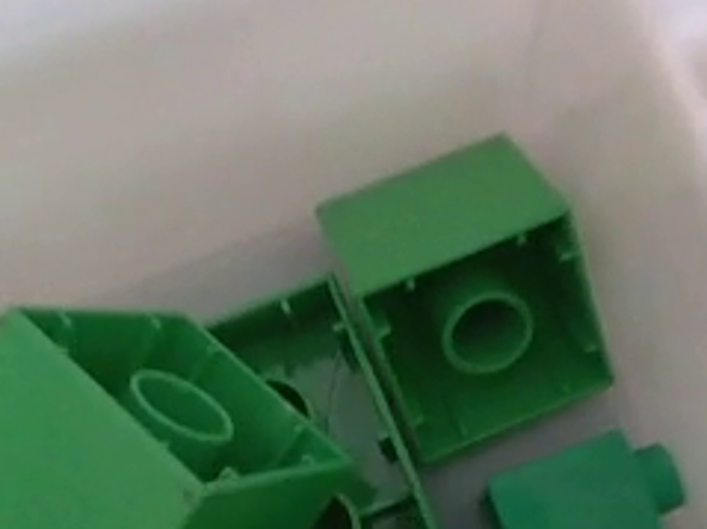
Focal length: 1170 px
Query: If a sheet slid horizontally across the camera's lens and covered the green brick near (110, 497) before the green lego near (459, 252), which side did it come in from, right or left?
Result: left
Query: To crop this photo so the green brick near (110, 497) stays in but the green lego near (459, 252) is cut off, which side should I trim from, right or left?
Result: right
